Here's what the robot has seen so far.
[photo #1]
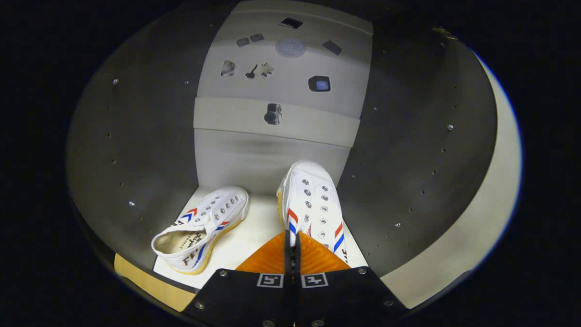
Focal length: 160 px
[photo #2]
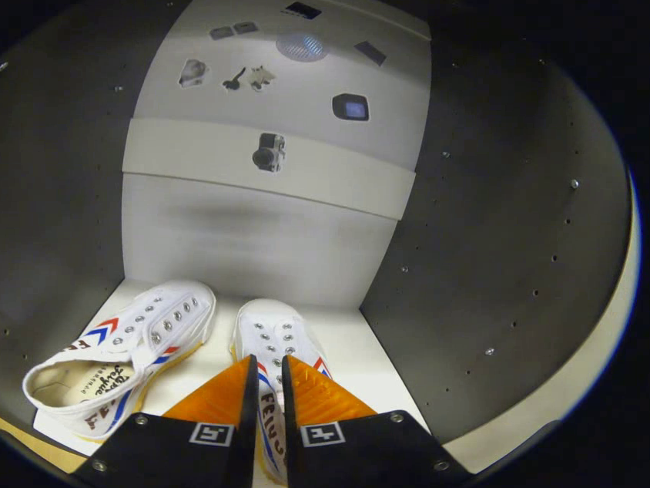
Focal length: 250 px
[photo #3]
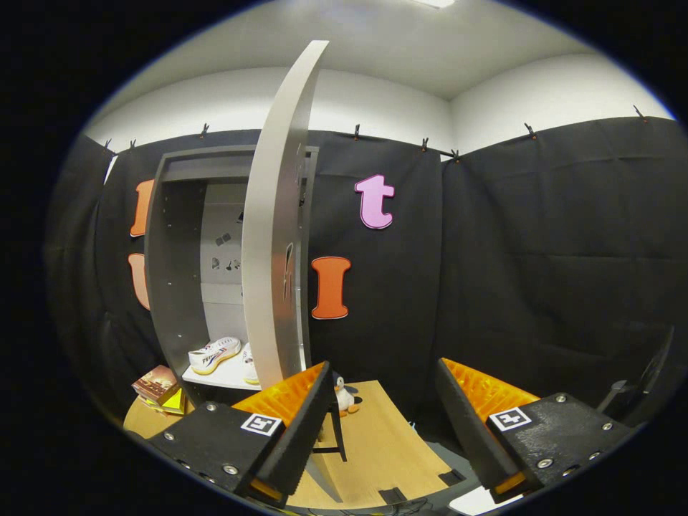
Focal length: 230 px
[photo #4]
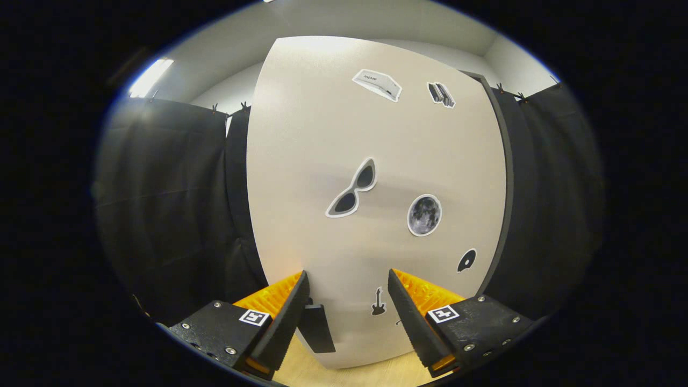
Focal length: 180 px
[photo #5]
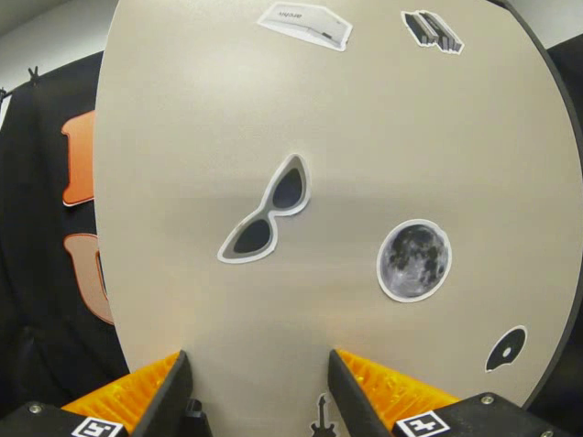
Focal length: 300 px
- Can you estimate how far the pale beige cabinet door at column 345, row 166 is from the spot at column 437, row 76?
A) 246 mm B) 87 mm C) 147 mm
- B
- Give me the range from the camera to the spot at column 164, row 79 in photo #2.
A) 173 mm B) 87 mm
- A
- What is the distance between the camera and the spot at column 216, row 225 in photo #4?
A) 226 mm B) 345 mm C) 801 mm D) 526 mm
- C
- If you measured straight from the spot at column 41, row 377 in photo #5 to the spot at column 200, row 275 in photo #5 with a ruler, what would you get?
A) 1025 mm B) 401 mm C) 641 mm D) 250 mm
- A
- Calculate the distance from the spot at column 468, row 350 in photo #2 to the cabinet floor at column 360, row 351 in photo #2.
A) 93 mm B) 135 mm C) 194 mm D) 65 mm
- B
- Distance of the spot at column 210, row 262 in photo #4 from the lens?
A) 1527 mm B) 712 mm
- B
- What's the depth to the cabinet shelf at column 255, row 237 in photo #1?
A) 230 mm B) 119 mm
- A
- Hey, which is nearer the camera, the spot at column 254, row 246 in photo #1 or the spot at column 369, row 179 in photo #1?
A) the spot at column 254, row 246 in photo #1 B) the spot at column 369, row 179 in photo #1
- A
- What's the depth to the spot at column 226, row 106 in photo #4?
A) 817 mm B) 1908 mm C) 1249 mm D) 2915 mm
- A
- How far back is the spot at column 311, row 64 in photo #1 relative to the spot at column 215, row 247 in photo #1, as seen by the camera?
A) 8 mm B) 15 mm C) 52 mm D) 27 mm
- C
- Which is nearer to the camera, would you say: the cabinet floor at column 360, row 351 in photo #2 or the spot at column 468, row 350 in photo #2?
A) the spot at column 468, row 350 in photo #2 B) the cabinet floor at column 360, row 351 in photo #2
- A
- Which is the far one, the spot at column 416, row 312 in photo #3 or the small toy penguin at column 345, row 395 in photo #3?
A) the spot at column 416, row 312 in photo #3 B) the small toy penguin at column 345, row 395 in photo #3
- A
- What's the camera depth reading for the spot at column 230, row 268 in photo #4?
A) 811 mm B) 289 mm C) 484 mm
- A
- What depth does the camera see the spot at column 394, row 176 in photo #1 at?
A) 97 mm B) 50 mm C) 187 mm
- C
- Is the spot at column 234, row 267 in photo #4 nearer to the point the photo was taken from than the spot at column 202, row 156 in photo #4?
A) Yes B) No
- B
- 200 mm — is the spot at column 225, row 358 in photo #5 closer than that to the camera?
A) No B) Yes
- B
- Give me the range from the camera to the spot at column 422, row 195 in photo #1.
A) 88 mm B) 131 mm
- B
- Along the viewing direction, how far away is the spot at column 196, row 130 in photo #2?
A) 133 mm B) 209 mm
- B
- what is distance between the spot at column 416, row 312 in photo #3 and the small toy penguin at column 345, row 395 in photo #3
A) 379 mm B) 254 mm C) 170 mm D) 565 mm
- D
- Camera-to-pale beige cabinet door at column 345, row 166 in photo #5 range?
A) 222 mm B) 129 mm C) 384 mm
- B
